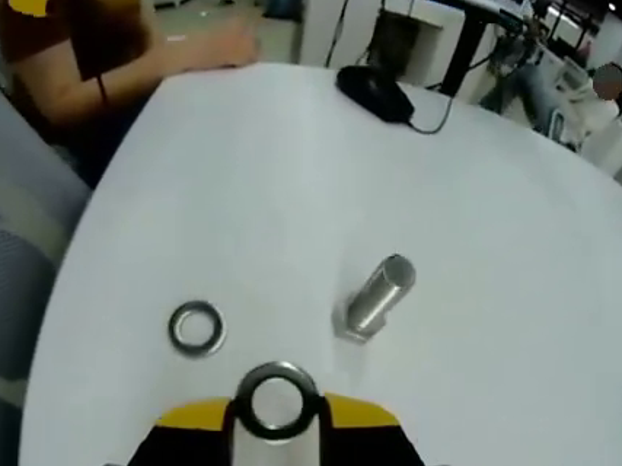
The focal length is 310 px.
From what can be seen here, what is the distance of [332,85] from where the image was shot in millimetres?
374

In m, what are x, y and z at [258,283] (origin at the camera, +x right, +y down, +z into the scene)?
(-0.034, 0.032, 0.196)

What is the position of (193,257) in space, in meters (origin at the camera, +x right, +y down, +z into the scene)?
(-0.080, 0.016, 0.199)

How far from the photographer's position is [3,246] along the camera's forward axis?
14.6 centimetres

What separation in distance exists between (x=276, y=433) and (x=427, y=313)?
0.135 metres

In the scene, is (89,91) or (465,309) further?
(89,91)

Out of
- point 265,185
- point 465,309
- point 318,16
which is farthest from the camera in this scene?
point 318,16

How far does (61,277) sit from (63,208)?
75 mm

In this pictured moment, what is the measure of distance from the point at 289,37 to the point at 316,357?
319.9 centimetres

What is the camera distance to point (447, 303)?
21.0 centimetres

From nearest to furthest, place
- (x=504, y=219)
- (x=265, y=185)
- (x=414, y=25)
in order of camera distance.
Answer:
(x=265, y=185), (x=504, y=219), (x=414, y=25)

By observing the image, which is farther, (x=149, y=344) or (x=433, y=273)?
(x=433, y=273)

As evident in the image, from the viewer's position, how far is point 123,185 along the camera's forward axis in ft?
0.750

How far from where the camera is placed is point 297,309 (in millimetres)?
190

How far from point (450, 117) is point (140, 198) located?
0.397 m

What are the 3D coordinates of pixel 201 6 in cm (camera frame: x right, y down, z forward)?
(-140.0, -333.9, 337.6)

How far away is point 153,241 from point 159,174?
7.2 centimetres

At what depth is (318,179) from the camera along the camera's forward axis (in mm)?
260

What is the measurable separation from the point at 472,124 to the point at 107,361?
1.627 ft

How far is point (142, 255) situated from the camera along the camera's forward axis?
19.4cm

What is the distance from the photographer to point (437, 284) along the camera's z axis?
21.8 centimetres

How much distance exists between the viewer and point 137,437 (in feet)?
0.410

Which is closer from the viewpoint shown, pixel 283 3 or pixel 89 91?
pixel 89 91
